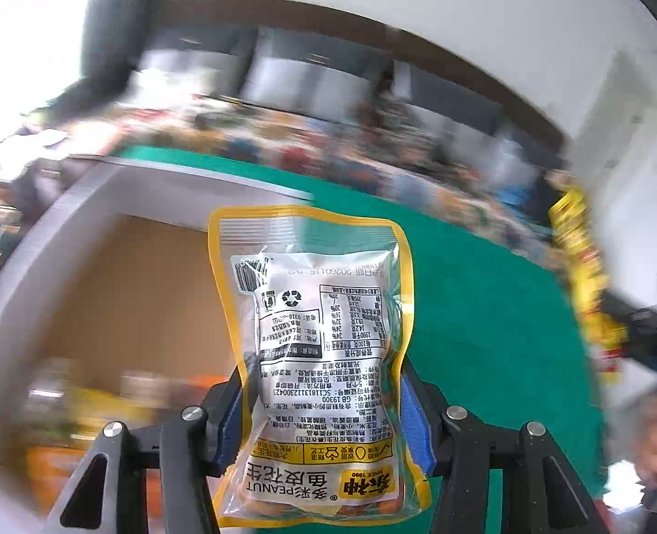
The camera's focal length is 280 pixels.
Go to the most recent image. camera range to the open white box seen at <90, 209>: 28.3 centimeters
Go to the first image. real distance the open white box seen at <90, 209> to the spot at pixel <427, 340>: 53.2 centimeters
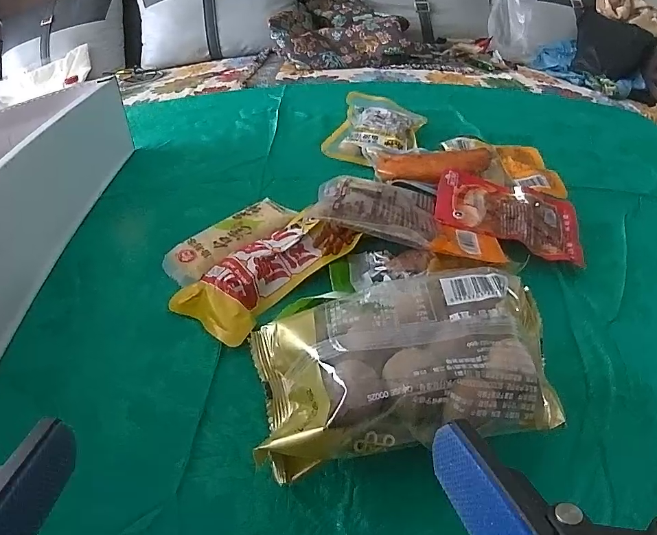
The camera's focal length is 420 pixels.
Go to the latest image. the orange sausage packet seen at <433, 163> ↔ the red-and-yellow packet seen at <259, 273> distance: 18.4 centimeters
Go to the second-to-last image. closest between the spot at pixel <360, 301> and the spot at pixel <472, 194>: the spot at pixel <360, 301>
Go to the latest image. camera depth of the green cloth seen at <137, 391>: 20.2 centimeters
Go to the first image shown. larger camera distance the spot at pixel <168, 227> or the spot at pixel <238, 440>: the spot at pixel <168, 227>
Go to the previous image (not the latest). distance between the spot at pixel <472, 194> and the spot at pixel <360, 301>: 125.0 centimeters
